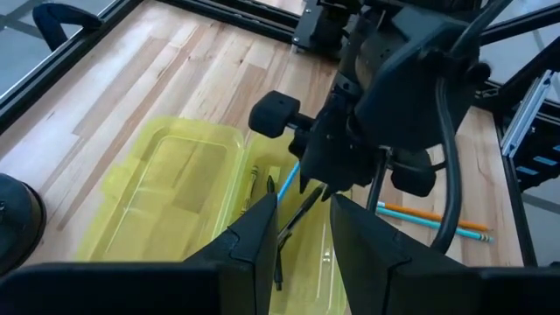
- the orange pencil at (465, 224) gripper-relative location: right 0.26 metres, down 0.17 metres and forward 0.26 metres
